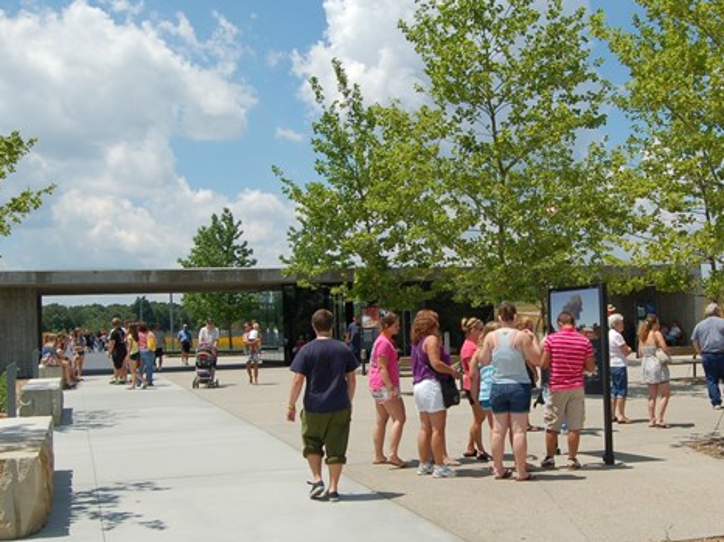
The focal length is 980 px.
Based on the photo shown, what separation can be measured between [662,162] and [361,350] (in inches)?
719

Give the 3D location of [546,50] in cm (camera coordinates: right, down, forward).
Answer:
(349, -417, 1854)

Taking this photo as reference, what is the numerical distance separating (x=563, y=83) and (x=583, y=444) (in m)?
9.16

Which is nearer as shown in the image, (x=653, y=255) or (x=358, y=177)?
(x=653, y=255)

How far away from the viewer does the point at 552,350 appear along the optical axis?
32.9ft

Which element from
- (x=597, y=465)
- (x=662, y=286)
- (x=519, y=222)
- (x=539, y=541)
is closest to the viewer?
(x=539, y=541)

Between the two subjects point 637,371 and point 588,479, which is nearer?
point 588,479

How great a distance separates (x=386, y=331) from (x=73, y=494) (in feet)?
11.1

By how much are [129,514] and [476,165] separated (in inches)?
459

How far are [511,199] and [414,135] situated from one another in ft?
8.06

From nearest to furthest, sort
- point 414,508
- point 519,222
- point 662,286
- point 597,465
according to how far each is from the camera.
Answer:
point 414,508 → point 597,465 → point 662,286 → point 519,222

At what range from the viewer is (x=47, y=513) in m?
8.17

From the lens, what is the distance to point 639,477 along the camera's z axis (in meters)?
9.35

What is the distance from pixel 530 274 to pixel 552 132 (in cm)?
269

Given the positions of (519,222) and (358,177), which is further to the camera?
(358,177)

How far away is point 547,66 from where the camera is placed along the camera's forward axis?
1859cm

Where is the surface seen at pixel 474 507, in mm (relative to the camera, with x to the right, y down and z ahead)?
(947, 1985, 8182)

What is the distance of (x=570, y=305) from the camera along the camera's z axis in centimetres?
1120

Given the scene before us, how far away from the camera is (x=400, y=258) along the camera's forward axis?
83.2 feet

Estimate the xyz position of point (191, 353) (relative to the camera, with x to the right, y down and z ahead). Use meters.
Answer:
(-9.38, 4.55, 54.49)

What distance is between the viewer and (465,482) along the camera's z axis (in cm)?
940

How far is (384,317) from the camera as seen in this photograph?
10.1m

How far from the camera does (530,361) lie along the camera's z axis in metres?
9.18
